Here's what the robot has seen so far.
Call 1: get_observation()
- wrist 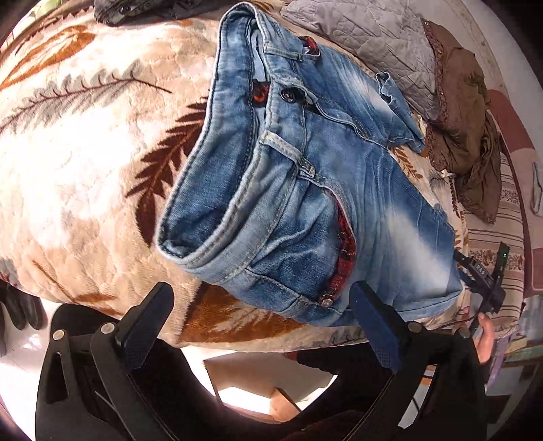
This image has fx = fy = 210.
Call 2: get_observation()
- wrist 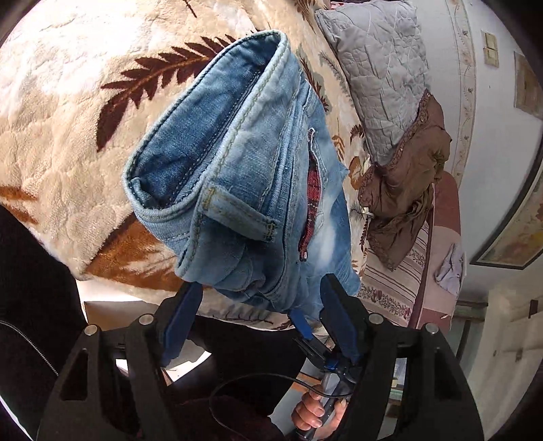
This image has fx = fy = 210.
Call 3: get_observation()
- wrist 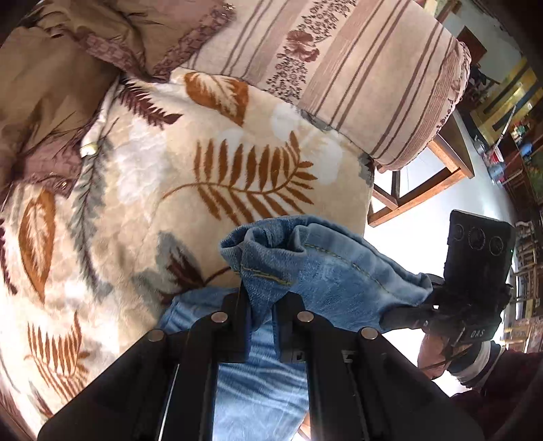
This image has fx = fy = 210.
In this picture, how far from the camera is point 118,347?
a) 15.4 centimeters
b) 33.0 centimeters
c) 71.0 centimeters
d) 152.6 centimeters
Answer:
a
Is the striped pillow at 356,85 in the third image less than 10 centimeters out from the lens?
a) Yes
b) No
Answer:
b
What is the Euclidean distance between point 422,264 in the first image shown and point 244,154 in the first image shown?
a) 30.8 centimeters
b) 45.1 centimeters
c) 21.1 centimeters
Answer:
a
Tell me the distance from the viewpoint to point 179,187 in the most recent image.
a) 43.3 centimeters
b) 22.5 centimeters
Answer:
b
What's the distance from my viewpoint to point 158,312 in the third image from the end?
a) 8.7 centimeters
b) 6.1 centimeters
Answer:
a
